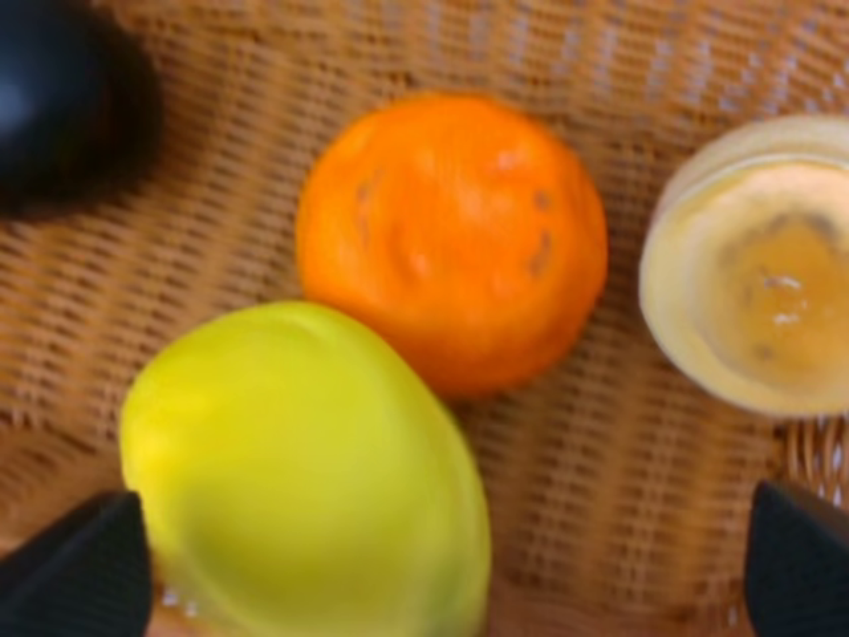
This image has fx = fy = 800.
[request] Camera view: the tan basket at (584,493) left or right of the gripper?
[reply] Right.
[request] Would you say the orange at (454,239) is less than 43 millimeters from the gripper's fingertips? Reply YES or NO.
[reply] NO.
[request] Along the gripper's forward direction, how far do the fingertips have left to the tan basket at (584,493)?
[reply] About 92 millimeters.
